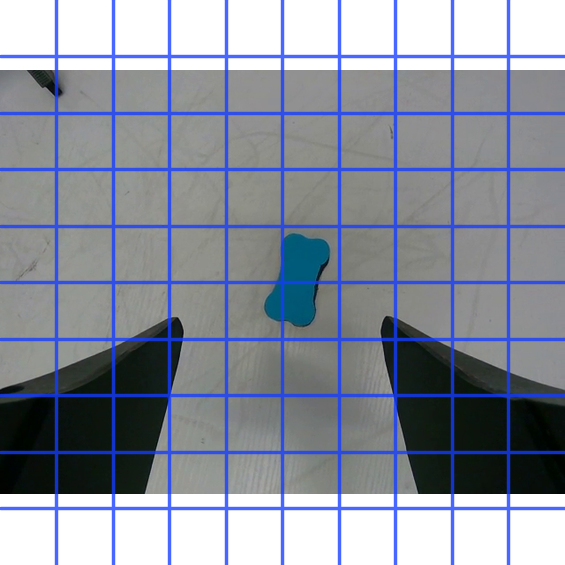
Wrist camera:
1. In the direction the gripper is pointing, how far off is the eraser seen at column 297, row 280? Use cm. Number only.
9.9
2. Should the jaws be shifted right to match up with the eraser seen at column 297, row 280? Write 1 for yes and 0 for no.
1
